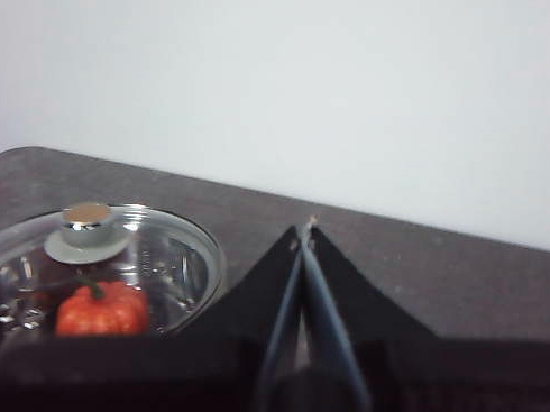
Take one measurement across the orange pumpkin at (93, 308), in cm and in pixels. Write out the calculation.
Physical size ≈ 7.9 cm
Edges: (58, 309), (148, 307)
Size in the image = √((148 - 58)² + (309 - 307)²) = 90 px
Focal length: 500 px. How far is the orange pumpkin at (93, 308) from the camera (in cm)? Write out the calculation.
Depth = focal length × physical size / size in the image = 500 × 7.9 / 90 = 43.9 cm
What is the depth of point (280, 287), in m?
0.094
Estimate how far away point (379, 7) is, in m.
0.766
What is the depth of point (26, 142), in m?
1.103
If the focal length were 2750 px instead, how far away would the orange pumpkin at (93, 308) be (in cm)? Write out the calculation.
Depth = focal length × physical size / size in the image = 2750 × 7.9 / 90 = 241.4 cm
